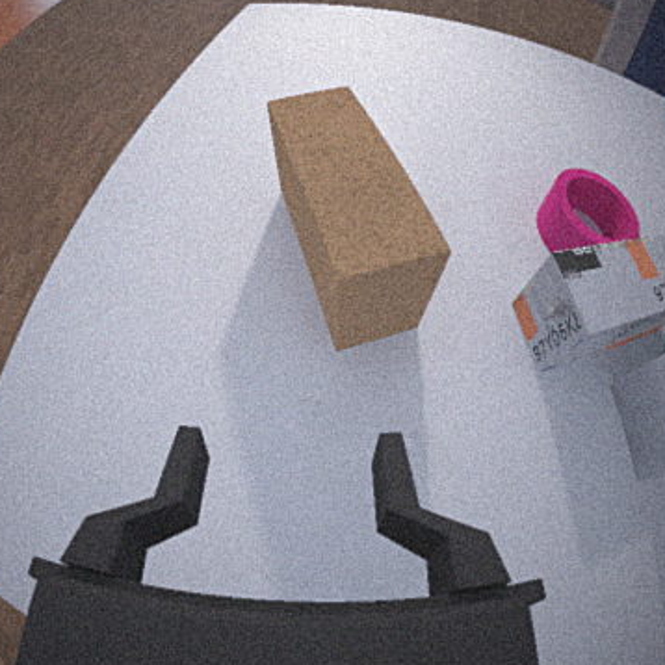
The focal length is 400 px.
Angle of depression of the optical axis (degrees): 67
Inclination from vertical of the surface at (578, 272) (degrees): 90
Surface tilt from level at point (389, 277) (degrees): 89
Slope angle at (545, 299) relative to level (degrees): 90
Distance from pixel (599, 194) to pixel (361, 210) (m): 0.291
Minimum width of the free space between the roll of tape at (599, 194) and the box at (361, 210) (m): 0.160
